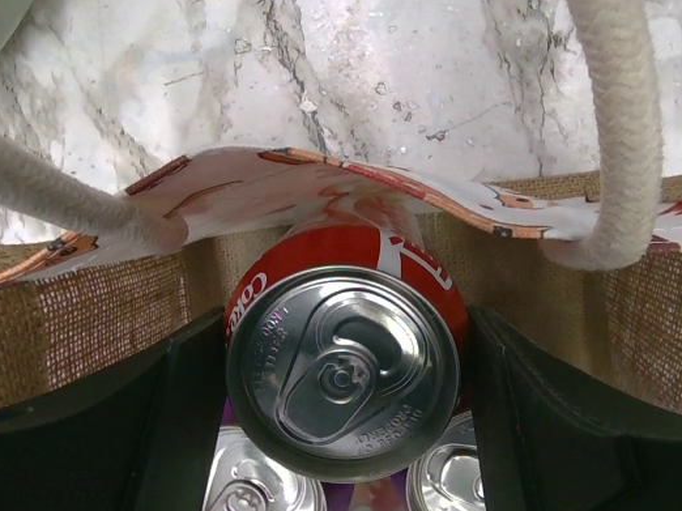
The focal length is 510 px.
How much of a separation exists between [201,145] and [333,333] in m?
0.181

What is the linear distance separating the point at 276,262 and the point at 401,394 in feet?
0.140

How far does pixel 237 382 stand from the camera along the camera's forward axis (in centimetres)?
12.1

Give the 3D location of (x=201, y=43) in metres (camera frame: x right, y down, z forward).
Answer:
(-0.069, -0.105, 0.259)

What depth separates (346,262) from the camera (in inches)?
4.52

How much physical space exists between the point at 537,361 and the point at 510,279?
0.158m

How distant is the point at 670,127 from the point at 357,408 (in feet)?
0.707

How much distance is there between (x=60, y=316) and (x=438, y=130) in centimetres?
17.9

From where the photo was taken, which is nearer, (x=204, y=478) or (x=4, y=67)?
(x=204, y=478)

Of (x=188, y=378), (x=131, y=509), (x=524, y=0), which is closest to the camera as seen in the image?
(x=131, y=509)

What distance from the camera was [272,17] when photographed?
0.829 ft

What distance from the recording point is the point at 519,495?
80mm

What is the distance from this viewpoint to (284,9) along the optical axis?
25.1 cm

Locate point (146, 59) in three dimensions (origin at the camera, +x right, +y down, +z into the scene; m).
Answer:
(-0.098, -0.099, 0.264)

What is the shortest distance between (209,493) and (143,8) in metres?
0.239

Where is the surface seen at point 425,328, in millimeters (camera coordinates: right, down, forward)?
(19, 17, 115)

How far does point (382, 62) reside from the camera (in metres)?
0.248

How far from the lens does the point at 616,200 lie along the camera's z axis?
8.8 centimetres

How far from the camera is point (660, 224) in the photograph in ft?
0.412

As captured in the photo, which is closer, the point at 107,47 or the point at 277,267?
the point at 277,267

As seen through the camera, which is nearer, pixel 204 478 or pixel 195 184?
pixel 204 478

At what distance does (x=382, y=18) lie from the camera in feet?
0.806

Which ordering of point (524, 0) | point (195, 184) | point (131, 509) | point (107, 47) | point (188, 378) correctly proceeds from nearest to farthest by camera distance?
point (131, 509) < point (188, 378) < point (195, 184) < point (524, 0) < point (107, 47)
